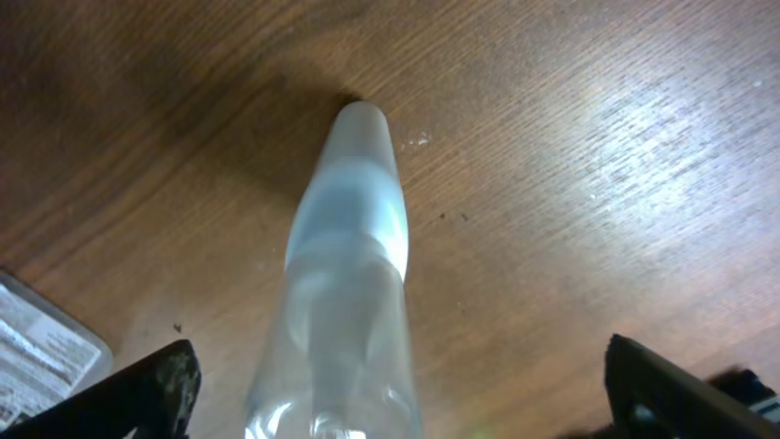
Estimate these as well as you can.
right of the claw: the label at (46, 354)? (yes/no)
No
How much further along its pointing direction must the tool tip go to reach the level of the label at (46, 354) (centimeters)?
7.8 cm in the pointing direction.
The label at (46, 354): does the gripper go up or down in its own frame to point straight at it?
It's down.
